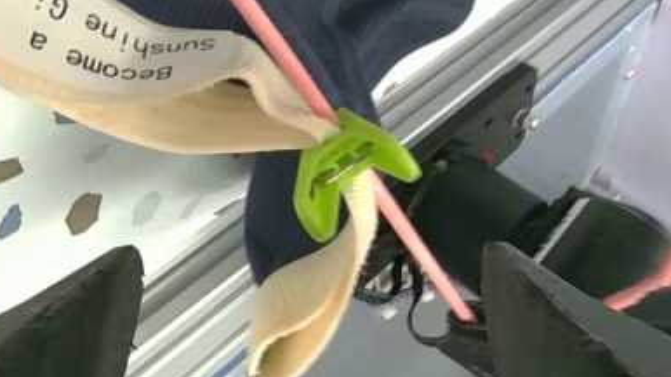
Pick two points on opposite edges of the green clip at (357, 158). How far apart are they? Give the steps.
True span ≈ 2.7 cm
Endpoints: (294, 203), (392, 134)
Span in pixels = √((392 - 294)² + (203 - 134)²) = 120 px
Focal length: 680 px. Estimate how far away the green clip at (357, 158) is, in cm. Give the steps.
Depth = focal length × true span / span in pixels = 680 × 2.7 / 120 = 15.3 cm
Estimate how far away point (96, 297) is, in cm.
12.0
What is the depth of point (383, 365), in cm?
50.4
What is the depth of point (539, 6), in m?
0.409
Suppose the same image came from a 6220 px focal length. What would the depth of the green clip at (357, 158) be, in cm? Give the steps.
Depth = focal length × true span / span in pixels = 6220 × 2.7 / 120 = 139.9 cm
